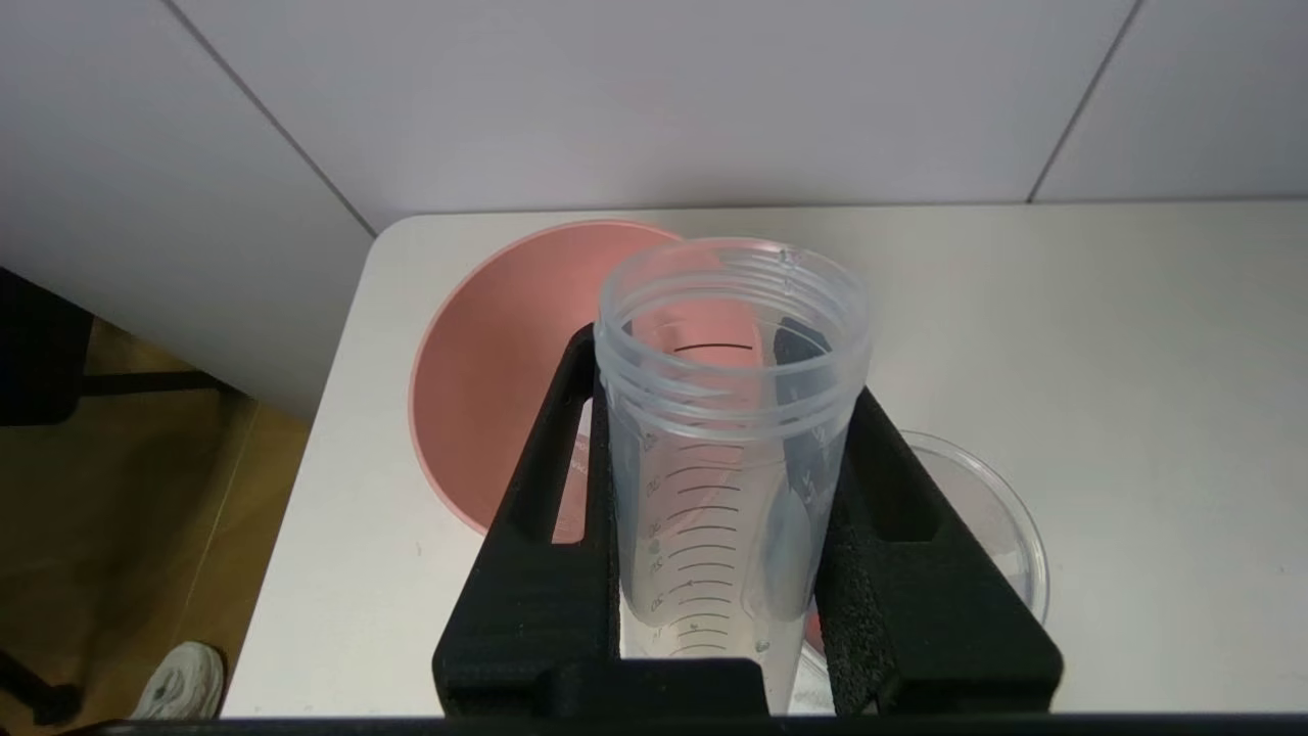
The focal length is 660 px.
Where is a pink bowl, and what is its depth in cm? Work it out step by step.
Location: (491, 388)
Edges: (426, 473), (593, 222)
Apparent span = √((593 - 426)² + (473 - 222)²) = 301 px
True span ≈ 13.3 cm
Depth = focal length · true span / apparent span = 660 · 13.3 / 301 = 29.2 cm
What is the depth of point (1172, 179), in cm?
33.2
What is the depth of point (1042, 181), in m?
0.343
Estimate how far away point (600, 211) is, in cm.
40.2
